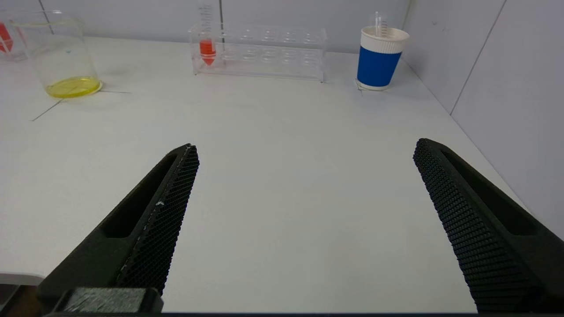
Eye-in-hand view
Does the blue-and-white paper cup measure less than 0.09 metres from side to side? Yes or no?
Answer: Yes
